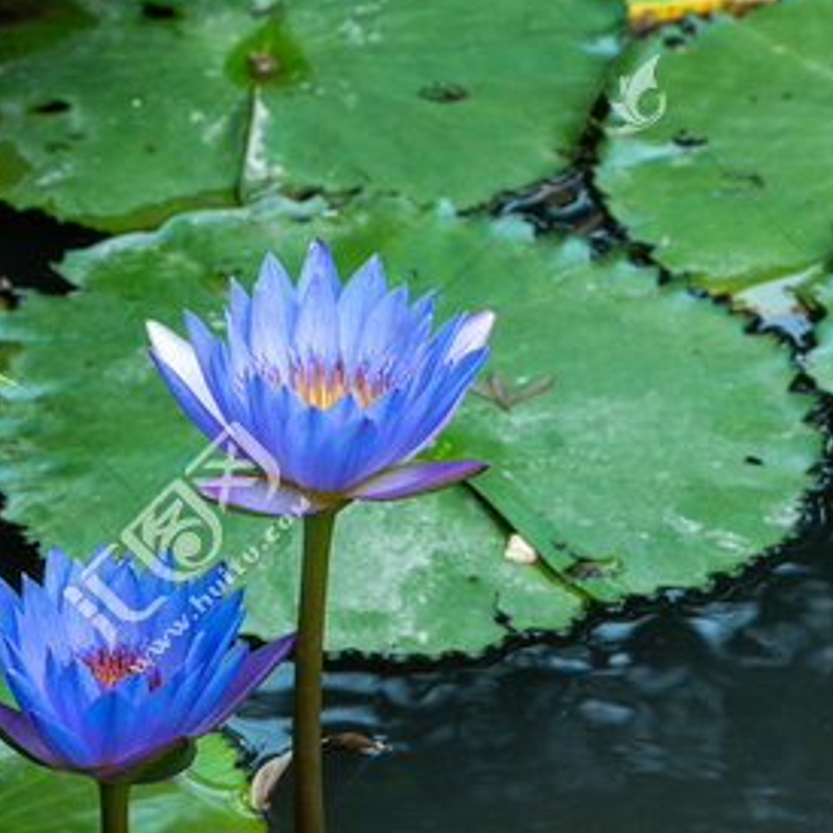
> Checking: how far is the floating lily pad near 548,424 from my camera right now?
A. 7.7 ft
B. 27.3 ft
C. 14.5 ft
D. 4.1 ft
D
> How far does the surface at 129,278 lie from the point of view of this shot?
A. 4.3 ft
B. 7.4 ft
C. 12.7 ft
A
> Give the depth of the flower stem near 311,804 relative to the camera.
A. 5.9 ft
B. 1.8 ft
C. 3.2 ft
C
> Do you think the surface at 566,308 or the purple water lily blossom near 323,387 is closer to the camera?
A. the purple water lily blossom near 323,387
B. the surface at 566,308
A
> How far is the surface at 694,536 from where the picture was taken?
A. 4.0 ft
B. 2.5 ft
A
> what's the real distance the purple water lily blossom near 323,387 to the flower stem near 311,804
A. 0.3 ft
B. 0.4 ft
B
> What depth does the camera see the surface at 156,211 at?
A. 9.2 ft
B. 2.2 ft
C. 4.5 ft
D. 1.1 ft
C
